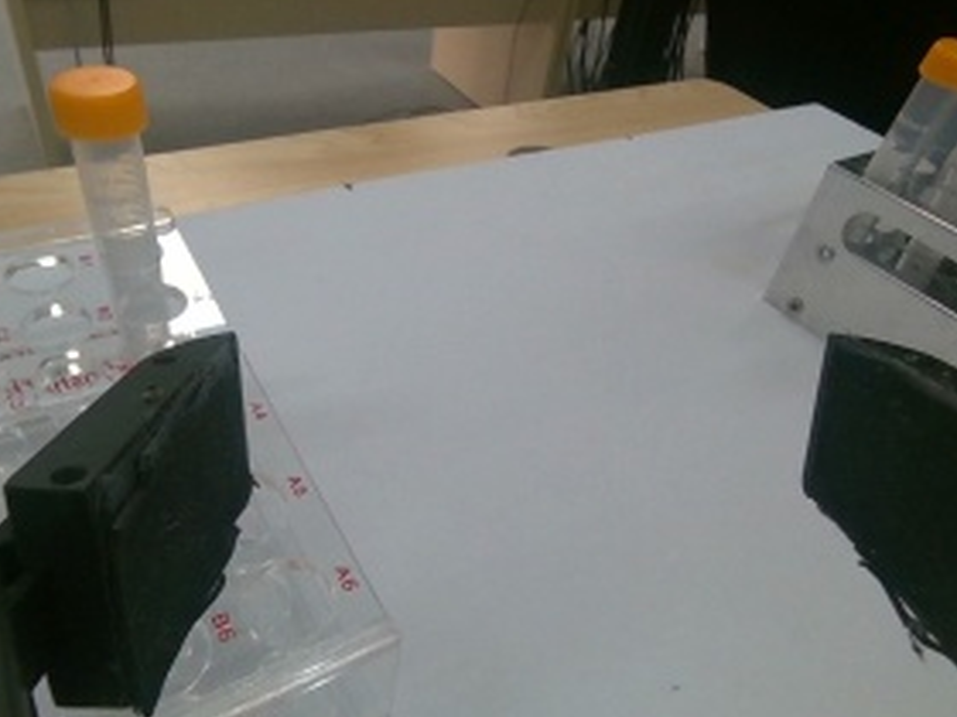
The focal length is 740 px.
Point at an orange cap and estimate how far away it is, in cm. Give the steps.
Position in the image: (97, 93)
Endpoints: (49, 102), (141, 102)
Span in the image = 141 - 49 = 92 px
Actual span ~ 2.1 cm
Distance from the camera = focal length * actual span / span in the image = 740 * 2.1 / 92 = 16.9 cm
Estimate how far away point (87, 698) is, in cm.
7.0
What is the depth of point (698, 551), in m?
0.245
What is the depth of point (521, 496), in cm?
25.3
